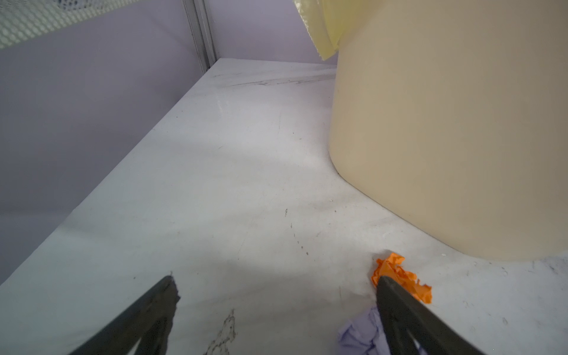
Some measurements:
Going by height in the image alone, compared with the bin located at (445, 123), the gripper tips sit lower.
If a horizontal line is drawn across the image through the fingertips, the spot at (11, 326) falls below it.
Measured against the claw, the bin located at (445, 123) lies right.
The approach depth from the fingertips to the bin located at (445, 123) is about 1.6 inches.
